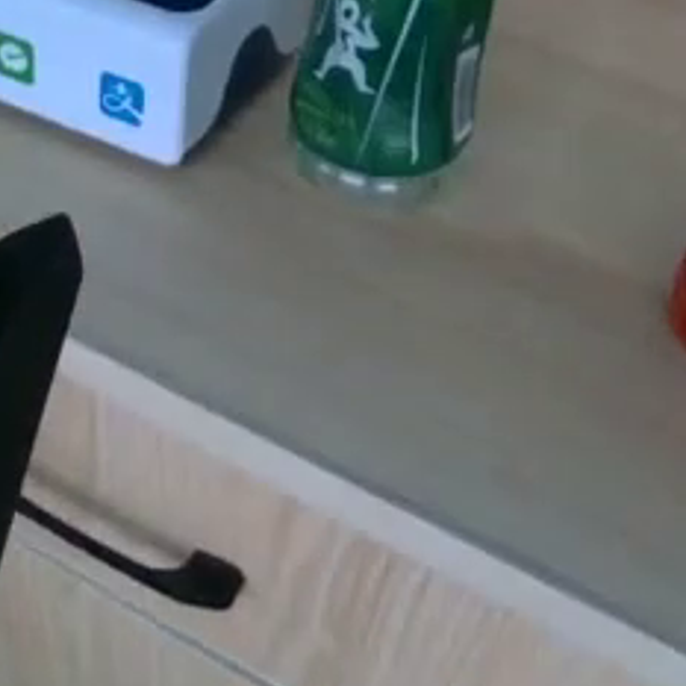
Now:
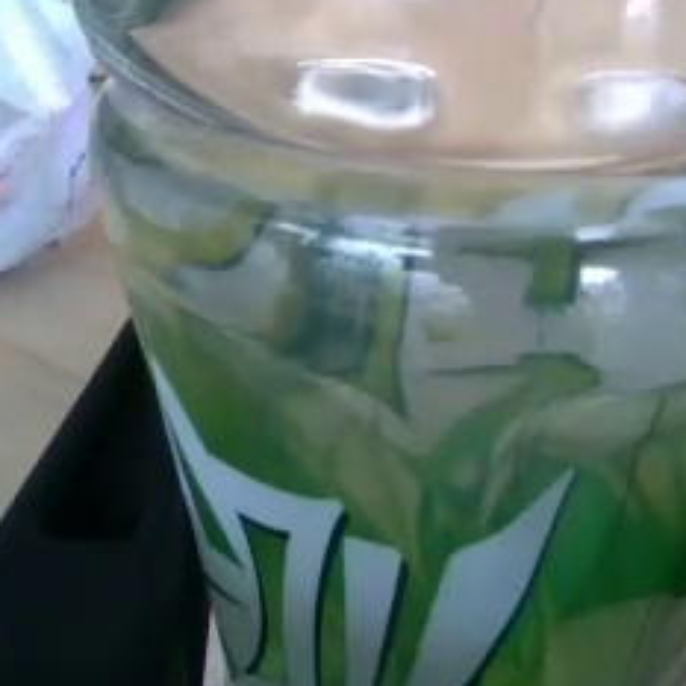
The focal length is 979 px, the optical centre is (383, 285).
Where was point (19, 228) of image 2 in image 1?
out of view
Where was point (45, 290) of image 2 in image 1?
out of view
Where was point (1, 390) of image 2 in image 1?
out of view
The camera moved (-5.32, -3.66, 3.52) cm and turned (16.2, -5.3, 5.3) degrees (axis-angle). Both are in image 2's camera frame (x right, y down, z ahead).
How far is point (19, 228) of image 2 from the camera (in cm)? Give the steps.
In image 1: out of view, so can't triangulate
Estimated depth ≈ 49.2 cm
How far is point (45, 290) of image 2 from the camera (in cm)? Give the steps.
In image 1: out of view, so can't triangulate
Estimated depth ≈ 50.6 cm
